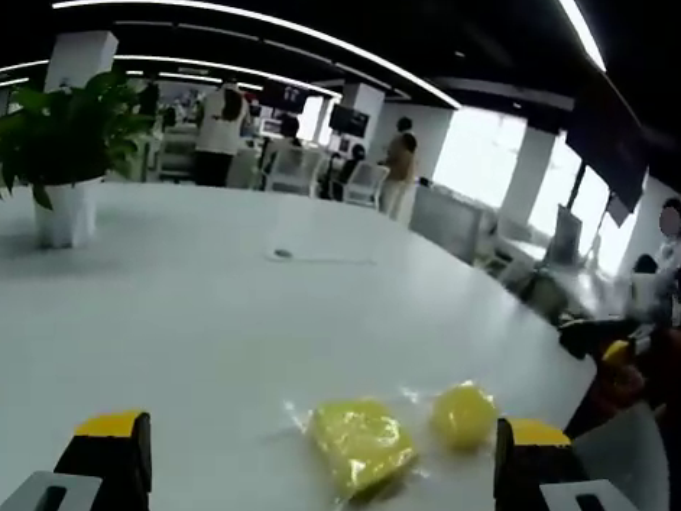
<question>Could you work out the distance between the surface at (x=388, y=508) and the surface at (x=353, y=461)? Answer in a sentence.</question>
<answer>The distance of the surface at (x=388, y=508) from the surface at (x=353, y=461) is about 0.2 feet.</answer>
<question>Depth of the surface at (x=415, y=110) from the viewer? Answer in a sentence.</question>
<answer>The surface at (x=415, y=110) appears at a camera distance of 19.8 feet.</answer>
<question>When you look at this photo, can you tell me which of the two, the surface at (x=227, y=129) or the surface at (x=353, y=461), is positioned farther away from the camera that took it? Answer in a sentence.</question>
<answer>Given the surface at (x=227, y=129) and the surface at (x=353, y=461), the farther one from the lens is the surface at (x=227, y=129).</answer>
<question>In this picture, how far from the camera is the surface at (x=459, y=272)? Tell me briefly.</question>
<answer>The surface at (x=459, y=272) is at a depth of 3.0 feet.</answer>
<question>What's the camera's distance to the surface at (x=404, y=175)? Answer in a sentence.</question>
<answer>Looking through the camera, the surface at (x=404, y=175) is about 12.0 feet away.</answer>
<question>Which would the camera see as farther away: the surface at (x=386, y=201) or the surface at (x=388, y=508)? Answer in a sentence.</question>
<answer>Ranking the surface at (x=386, y=201) and the surface at (x=388, y=508) by depth, the farther comes out as the surface at (x=386, y=201).</answer>
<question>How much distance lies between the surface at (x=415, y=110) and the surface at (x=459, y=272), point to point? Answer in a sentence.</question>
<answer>The distance separating the surface at (x=415, y=110) and the surface at (x=459, y=272) is roughly 20.3 feet.</answer>
